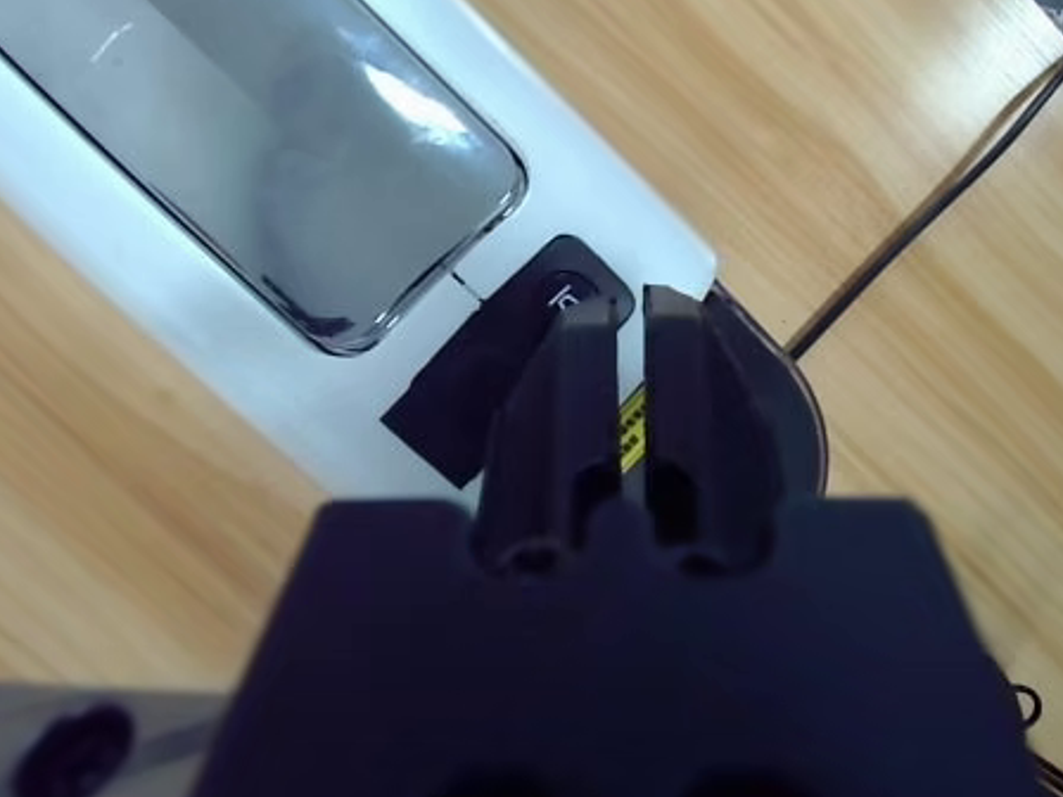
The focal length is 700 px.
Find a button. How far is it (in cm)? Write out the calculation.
Location: (442, 418)
Opposite edges: (418, 453), (601, 261)
Size in pixels = √((601 − 418)² + (453 − 261)²) = 265 px
Real size ≈ 4.9 cm
Depth = focal length × real size / size in pixels = 700 × 4.9 / 265 = 12.9 cm
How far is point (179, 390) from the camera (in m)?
0.31
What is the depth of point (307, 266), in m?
0.12
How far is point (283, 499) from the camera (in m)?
0.32
